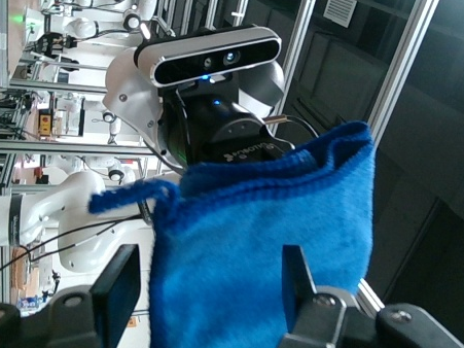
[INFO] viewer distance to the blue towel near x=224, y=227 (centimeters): 16.1
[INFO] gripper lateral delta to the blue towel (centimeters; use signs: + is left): -0.6
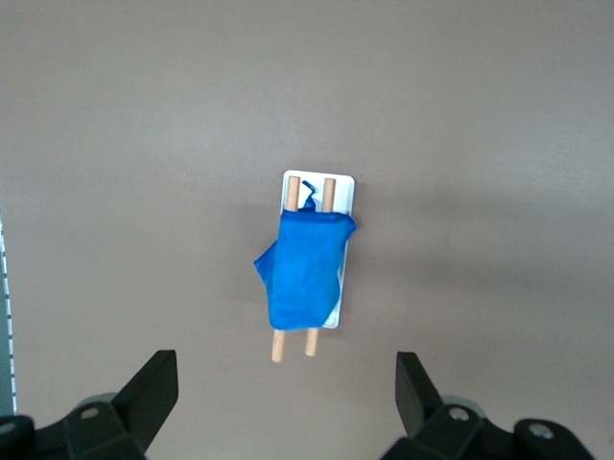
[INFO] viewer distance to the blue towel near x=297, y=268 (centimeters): 45.7
